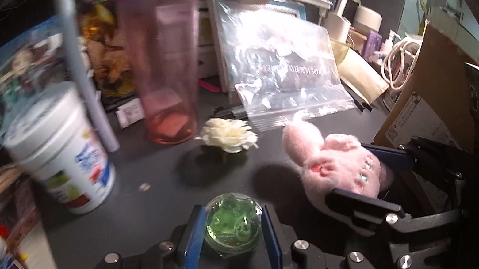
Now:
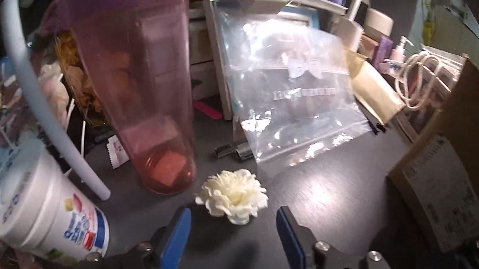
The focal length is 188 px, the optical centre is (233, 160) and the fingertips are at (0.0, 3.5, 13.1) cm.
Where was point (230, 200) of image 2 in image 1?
[224, 134]
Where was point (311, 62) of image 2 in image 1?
[298, 45]
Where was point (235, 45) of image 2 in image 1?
[231, 29]
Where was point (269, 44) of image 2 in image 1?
[260, 29]
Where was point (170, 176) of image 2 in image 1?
[173, 130]
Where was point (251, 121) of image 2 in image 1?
[244, 85]
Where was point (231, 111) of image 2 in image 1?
[227, 83]
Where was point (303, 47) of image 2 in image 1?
[291, 33]
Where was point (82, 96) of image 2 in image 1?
[100, 67]
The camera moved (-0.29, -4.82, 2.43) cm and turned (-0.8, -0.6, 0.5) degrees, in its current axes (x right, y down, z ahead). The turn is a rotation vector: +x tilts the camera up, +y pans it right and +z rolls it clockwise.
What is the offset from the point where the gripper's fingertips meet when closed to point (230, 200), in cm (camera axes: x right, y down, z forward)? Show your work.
In image 1: (224, 134)
Lens distortion: small
Corrected for the turn = (224, 134) rotated by (0.8, 0.6, -0.5) degrees = (226, 131)
Disparity in y = 131 - 200 = -69 px
Pixels from centre = 131 - 160 = -29 px
Depth = (focal length · move down - pixels from centre · move ahead) / disparity = (188 · (-4.82) - (-29) · 2.43) / (-69) = (-906.16 - (-70.47)) / (-69) = -835.69 / (-69) = 12.1 cm
Right of the camera = (x - centre x) · depth / focal length = (230 - 233) · 12.1 / 188 = -0.2 cm
Down from the camera = (y - centre y) · depth / focal length = (200 - 160) · 12.1 / 188 = 2.6 cm
From the fingertips = (right, down, depth) - fingertips = (-0.2, 2.6, 12.1) - (0.0, 3.5, 13.1) = (-0.2, -0.9, -1.0) cm
Between the fingers? maybe
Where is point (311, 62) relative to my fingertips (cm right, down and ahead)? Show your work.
In image 1: (298, 45)
Lens distortion: too large to triangulate
Estimated depth ≈ 20.0 cm
Right of the camera ≈ 9.9 cm
Down from the camera ≈ -12.5 cm
From the fingertips = (right, down, depth) - fingertips = (9.9, -12.5, 20.0) - (0.0, 3.5, 13.1) = (9.9, -16.0, 6.9) cm
Between the fingers? no
